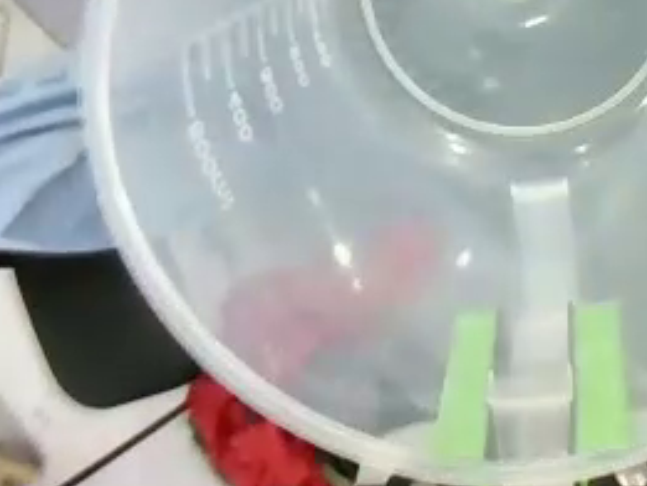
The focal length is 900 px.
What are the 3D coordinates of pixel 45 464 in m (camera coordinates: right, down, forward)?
(-0.887, 0.711, 2.724)

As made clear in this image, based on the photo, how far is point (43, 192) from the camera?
1.375 metres

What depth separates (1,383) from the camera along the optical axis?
271.2 cm

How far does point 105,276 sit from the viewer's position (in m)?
1.626

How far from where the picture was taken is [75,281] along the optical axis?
5.496 ft

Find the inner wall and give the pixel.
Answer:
(244,95)

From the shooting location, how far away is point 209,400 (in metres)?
1.784

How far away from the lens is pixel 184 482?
2315 mm

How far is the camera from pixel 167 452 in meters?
2.318

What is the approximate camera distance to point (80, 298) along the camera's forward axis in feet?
5.513
